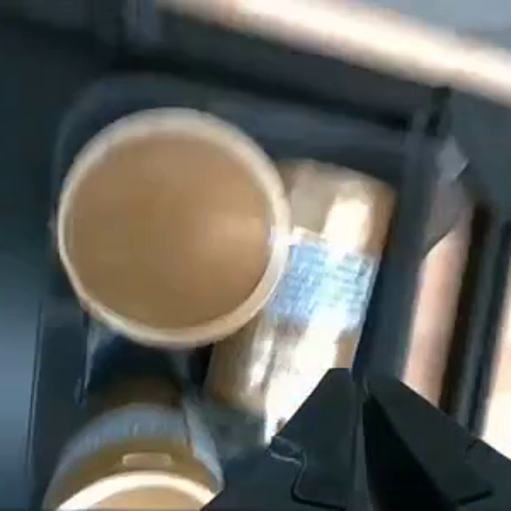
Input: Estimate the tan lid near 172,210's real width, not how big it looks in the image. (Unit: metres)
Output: 0.059 m
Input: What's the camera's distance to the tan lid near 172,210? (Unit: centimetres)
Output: 14.5 cm
